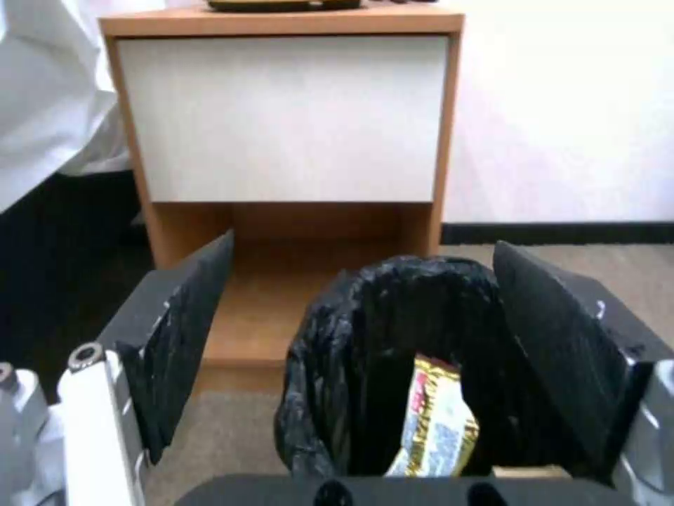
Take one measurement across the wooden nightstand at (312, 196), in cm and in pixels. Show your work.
Actual size ≈ 37.9 cm
Endpoints: (141, 200), (443, 194)
Size in pixels = sqrt((443 - 141)^2 + (200 - 194)^2) = 302 px
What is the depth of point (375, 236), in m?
0.791
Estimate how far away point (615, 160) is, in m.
0.811
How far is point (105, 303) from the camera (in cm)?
75.6
